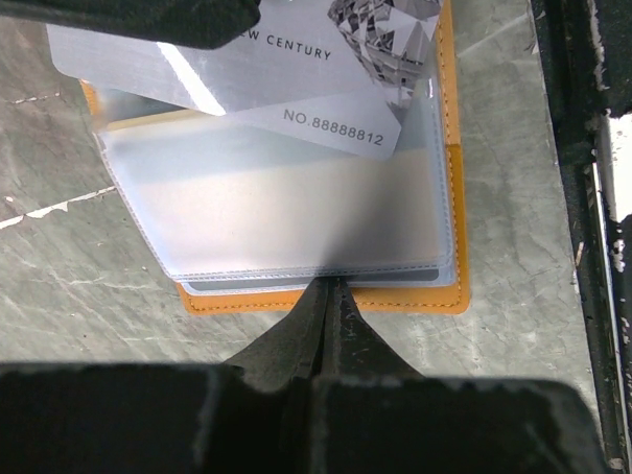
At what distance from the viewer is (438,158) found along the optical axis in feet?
0.361

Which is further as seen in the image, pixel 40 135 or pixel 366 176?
pixel 40 135

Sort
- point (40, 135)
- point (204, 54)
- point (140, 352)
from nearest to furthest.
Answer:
point (204, 54) → point (40, 135) → point (140, 352)

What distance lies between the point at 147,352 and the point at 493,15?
192 mm

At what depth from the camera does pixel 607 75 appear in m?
0.099

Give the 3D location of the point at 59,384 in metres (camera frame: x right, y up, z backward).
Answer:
(-0.019, -0.011, -0.035)

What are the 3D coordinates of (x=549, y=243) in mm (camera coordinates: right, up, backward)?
(68, -2, -125)

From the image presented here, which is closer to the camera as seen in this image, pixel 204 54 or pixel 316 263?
pixel 204 54

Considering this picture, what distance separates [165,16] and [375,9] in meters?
0.042

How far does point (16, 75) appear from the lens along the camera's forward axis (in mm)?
152

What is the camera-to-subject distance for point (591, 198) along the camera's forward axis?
0.115 meters

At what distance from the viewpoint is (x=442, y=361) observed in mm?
161

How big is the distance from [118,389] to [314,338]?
61mm

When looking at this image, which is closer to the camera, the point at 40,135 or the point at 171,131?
the point at 171,131

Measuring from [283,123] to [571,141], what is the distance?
0.239 ft

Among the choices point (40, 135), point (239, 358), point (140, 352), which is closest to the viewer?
point (239, 358)

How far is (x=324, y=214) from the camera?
125 millimetres

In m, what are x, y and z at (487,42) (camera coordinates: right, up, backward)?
(0.041, 0.047, -0.104)

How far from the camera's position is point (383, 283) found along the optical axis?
0.135m

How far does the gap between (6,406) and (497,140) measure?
114 millimetres

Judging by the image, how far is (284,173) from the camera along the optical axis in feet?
0.395

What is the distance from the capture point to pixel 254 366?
0.077 m

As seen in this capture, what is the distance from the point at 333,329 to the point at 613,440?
0.132 metres
